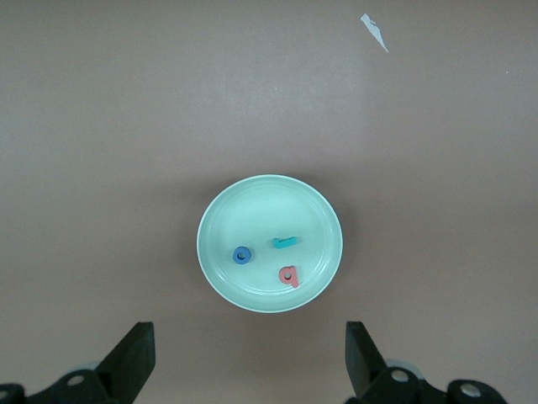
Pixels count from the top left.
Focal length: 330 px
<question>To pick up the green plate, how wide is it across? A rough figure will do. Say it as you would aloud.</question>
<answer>Twenty centimetres.</answer>
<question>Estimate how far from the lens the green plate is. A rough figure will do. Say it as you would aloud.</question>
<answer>Forty-five centimetres.</answer>
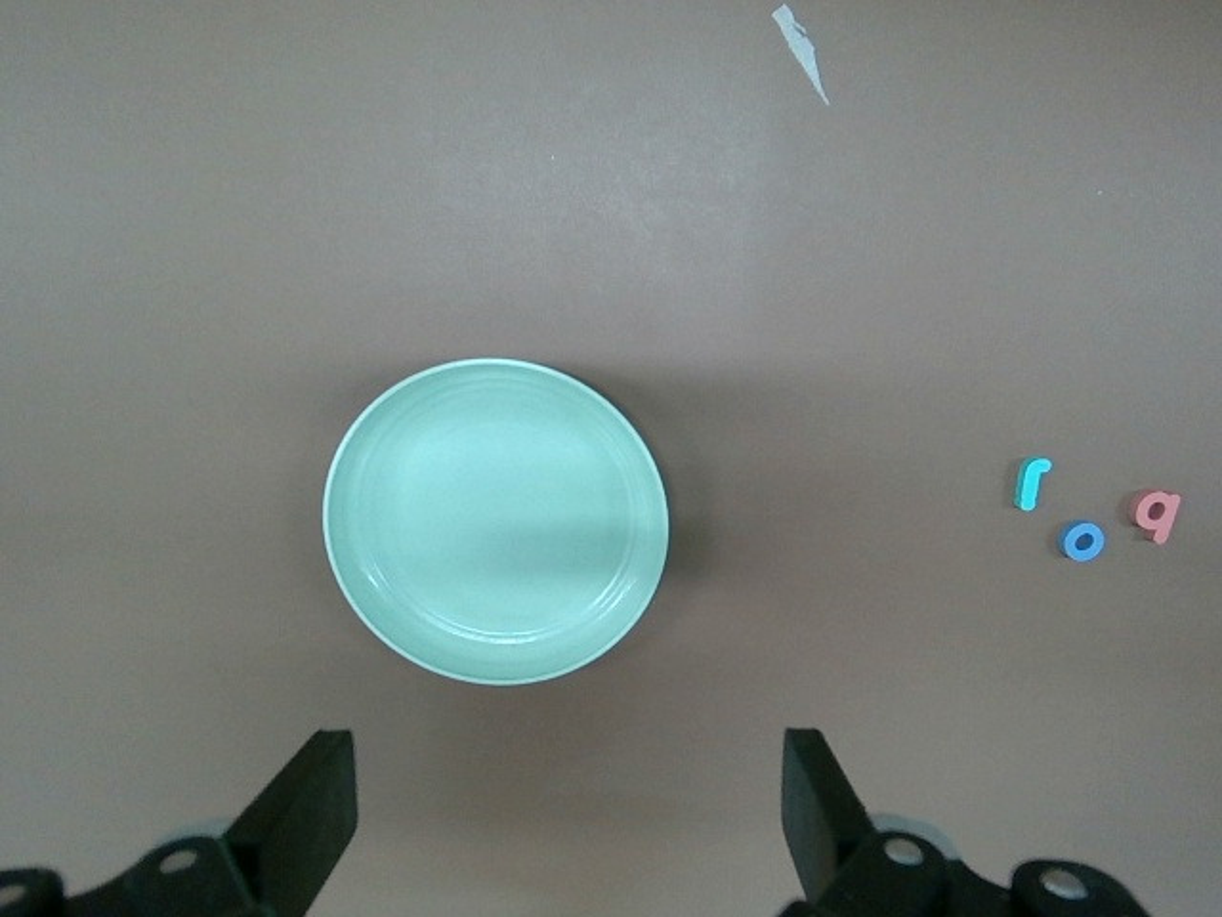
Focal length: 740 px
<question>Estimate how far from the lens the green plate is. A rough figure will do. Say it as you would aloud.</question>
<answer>Forty-five centimetres.</answer>
